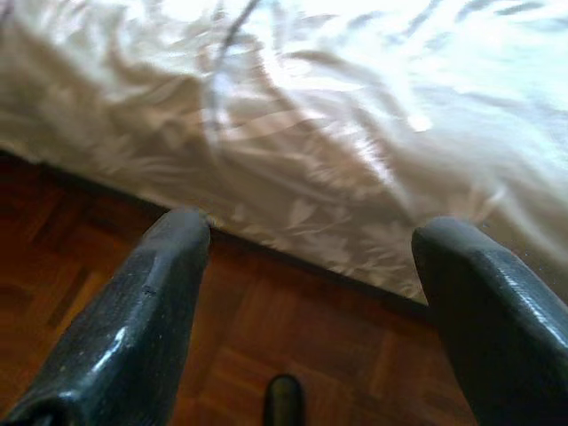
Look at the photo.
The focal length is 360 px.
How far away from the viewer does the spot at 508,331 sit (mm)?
62 millimetres
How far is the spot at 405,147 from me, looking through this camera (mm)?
342 millimetres
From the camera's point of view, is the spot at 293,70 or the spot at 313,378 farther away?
The spot at 313,378
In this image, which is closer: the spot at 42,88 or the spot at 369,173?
The spot at 369,173
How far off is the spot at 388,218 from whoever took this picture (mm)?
371 millimetres
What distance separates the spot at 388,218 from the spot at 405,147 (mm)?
75 millimetres
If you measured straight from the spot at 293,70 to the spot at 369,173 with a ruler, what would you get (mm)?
132 millimetres
